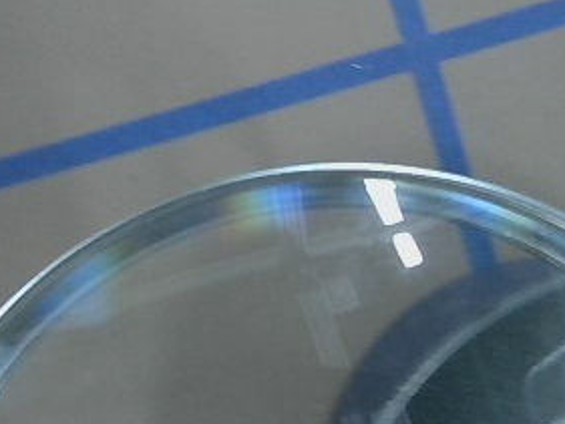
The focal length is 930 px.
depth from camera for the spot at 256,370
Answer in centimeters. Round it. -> 33cm
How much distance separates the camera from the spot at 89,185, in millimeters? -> 320mm
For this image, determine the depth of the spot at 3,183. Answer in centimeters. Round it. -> 32cm
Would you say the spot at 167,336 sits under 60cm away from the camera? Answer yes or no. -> Yes
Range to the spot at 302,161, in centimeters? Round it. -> 32cm
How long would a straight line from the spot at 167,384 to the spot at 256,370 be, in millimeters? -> 31mm
